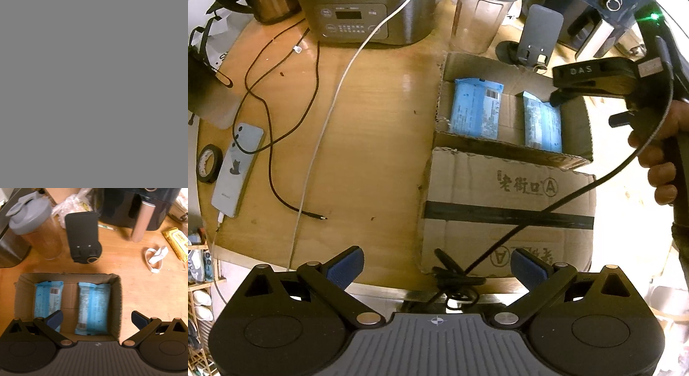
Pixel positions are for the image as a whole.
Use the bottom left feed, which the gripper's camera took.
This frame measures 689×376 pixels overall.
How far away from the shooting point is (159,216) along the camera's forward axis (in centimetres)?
24.6

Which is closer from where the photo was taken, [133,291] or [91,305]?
[91,305]

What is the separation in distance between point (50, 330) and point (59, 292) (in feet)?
0.62

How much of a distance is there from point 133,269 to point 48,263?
0.810 feet

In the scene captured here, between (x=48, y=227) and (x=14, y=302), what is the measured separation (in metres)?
0.18

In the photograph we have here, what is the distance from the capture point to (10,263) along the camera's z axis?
24.1cm

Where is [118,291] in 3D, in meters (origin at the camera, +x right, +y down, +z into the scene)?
(0.048, 0.019, 0.209)

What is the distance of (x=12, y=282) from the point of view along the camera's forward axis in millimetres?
284

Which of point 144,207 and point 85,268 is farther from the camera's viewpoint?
point 85,268

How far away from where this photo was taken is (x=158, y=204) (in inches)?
7.66

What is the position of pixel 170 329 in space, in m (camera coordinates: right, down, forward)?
(0.056, 0.034, 0.058)

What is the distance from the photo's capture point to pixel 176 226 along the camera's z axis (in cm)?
34.6

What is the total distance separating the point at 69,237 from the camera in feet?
0.69

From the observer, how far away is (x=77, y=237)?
0.21m

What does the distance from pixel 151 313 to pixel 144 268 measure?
132 millimetres

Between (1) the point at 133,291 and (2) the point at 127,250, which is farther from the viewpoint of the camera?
(2) the point at 127,250

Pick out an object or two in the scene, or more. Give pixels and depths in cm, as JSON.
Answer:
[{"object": "yellow wipe packet", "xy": [179, 243], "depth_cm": 27.6}, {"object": "open cardboard box", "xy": [116, 292], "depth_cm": 21.9}, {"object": "white strap", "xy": [156, 257], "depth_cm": 27.4}]

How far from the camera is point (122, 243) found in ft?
1.02
